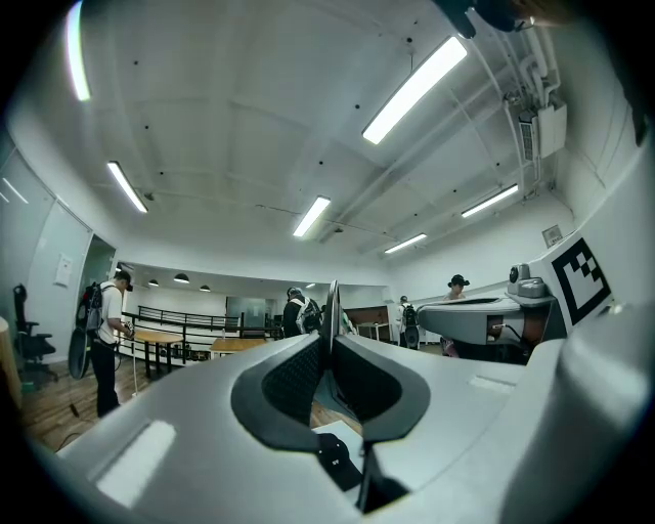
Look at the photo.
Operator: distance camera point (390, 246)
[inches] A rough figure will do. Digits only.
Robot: 186
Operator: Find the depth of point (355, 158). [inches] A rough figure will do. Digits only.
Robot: 88
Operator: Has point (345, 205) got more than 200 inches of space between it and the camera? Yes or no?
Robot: no
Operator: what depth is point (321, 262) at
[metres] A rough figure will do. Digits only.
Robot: 4.46
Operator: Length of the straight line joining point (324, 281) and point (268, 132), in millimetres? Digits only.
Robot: 3632
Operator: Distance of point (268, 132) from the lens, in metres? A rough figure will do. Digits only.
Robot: 1.76
